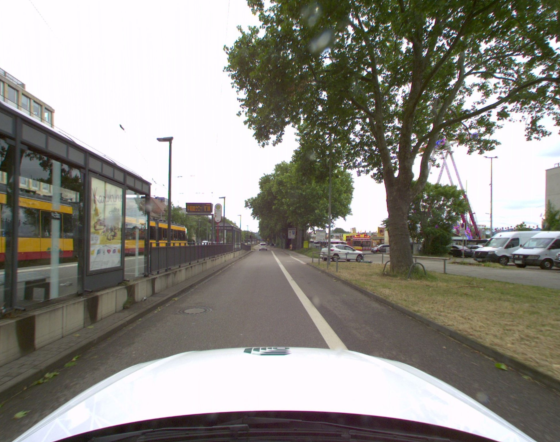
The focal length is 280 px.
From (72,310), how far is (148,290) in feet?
9.91

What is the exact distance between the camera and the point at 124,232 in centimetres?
611

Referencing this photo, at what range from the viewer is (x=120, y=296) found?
560 cm

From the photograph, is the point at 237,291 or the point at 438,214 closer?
the point at 237,291

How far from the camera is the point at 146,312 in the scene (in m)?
5.77

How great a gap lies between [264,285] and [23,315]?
7.10 metres

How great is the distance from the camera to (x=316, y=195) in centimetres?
3667

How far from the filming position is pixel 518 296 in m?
7.50

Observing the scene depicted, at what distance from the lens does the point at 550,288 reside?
29.8 ft

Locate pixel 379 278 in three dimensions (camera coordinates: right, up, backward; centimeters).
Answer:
(387, -227, -1119)

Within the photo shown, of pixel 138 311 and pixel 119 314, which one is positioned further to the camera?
pixel 138 311

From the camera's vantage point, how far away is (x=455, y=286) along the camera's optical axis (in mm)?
9265

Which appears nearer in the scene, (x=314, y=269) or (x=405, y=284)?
(x=405, y=284)

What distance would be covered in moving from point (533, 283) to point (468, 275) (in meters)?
2.35

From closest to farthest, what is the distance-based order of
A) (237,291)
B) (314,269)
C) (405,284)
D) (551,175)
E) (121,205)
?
(121,205) → (237,291) → (405,284) → (314,269) → (551,175)

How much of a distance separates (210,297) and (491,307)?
6624mm

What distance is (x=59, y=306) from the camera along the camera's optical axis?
3889 mm

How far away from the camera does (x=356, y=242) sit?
68.7 meters

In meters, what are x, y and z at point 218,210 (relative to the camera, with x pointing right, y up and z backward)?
(-4.65, 0.72, -20.52)

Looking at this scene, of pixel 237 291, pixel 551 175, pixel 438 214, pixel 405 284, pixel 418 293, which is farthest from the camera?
pixel 551 175

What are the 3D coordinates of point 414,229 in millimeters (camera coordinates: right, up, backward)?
(15738, -1045, -34183)

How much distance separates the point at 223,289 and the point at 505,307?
23.9ft

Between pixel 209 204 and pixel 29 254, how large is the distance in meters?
9.32
